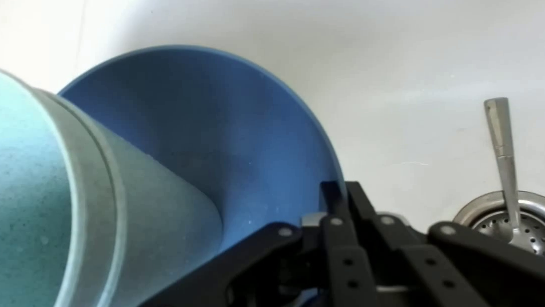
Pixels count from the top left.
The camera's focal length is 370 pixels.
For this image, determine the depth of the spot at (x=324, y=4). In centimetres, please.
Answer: 38.8
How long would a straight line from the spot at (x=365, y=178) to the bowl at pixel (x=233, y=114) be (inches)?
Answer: 8.5
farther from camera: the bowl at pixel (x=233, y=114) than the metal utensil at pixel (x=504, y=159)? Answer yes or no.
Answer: no
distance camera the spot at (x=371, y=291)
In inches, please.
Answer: 3.3
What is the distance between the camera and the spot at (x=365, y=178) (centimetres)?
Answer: 37.8
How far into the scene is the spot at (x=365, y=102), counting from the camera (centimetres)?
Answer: 38.8
